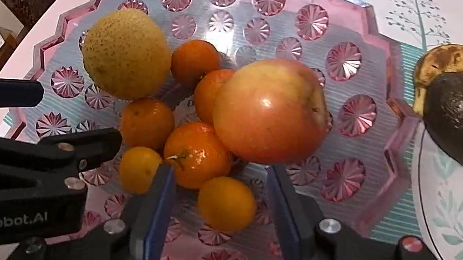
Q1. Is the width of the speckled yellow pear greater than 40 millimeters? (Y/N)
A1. Y

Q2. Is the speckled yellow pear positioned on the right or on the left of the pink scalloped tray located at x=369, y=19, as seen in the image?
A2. left

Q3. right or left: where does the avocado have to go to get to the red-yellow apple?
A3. left

